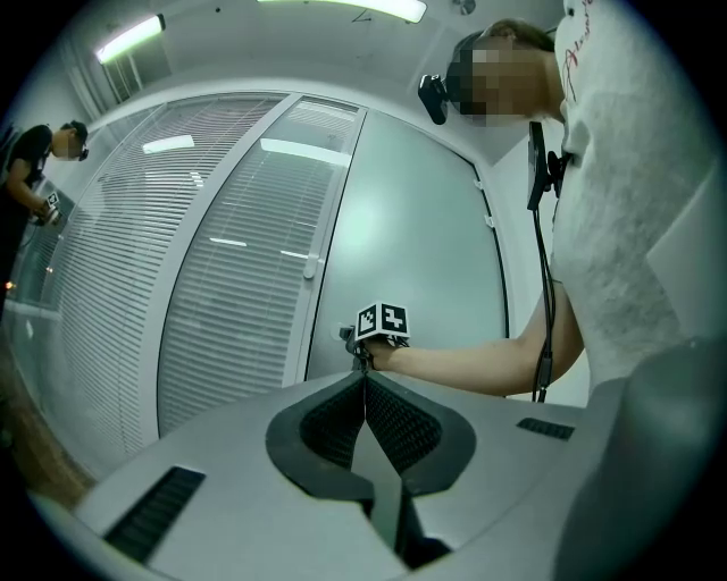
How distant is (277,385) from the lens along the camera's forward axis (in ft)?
1.240

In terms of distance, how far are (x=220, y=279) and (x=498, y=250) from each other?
1198 mm

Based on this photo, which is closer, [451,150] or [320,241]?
[320,241]

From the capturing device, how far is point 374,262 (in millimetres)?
556

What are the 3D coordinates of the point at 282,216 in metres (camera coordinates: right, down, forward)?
(-0.264, -0.237, 0.503)

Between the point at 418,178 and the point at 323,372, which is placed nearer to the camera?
the point at 323,372

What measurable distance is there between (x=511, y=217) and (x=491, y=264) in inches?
21.47

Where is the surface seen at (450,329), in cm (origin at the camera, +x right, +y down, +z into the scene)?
(31.8, 15.0, 57.8)

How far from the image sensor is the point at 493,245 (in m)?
0.774

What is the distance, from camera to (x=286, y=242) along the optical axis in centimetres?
49.0

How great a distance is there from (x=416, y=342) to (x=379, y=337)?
26.9 centimetres

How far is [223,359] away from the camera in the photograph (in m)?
0.369

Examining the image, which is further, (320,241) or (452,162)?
(452,162)

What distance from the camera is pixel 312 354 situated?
0.447 metres

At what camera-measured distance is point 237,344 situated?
1.280 ft

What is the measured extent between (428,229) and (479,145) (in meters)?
1.435

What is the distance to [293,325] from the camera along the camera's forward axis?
42.1 cm

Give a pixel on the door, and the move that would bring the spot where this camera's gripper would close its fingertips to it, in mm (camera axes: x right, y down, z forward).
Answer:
(420,226), offset (222, -304, 535)
